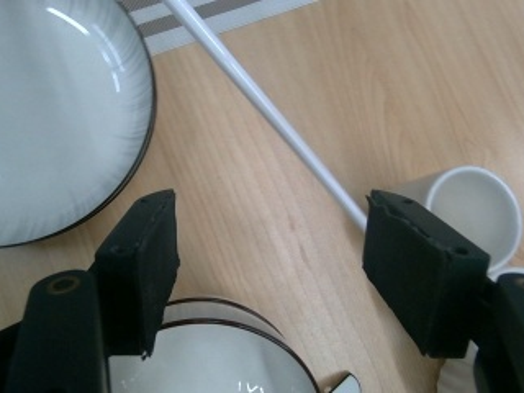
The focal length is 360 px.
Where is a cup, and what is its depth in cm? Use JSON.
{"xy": [464, 192], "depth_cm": 22.7}
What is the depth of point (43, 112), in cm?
23.1
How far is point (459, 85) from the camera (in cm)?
29.1
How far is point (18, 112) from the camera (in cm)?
23.0
